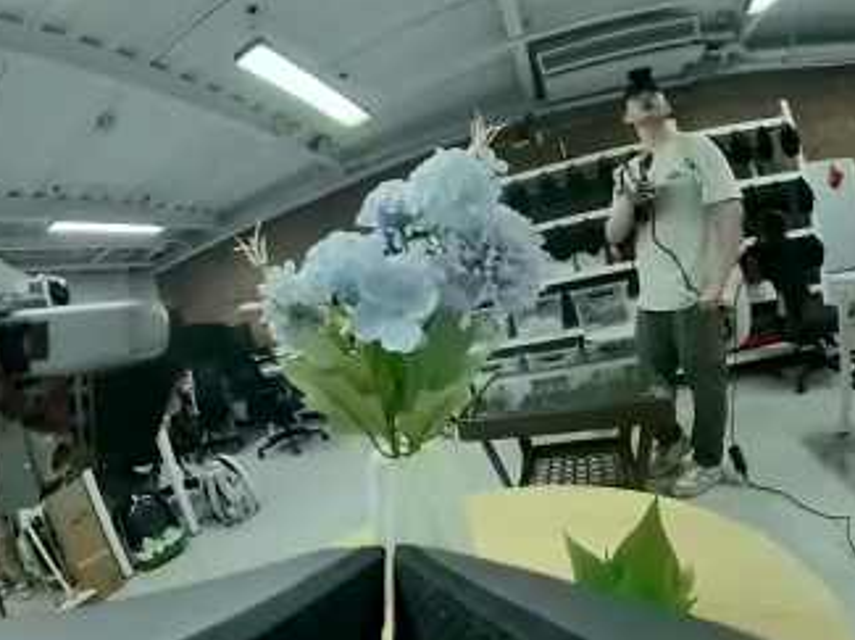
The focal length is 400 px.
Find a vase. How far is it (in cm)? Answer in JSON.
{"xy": [416, 496], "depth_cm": 23.4}
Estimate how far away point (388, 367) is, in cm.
21.5
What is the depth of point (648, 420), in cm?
95.4
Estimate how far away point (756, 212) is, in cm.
220.5
